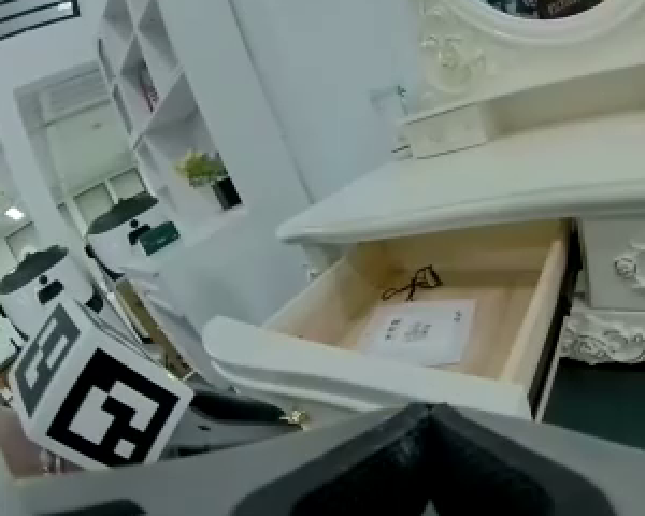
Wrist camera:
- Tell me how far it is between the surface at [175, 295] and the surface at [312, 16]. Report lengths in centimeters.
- about 88.4 centimeters
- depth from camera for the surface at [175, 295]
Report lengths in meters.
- about 0.976 meters
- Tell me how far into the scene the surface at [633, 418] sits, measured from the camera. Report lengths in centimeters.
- about 30.2 centimeters
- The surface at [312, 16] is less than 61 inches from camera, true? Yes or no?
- yes
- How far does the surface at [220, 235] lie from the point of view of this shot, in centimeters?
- about 106.1 centimeters
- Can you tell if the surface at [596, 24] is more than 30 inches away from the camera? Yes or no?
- no
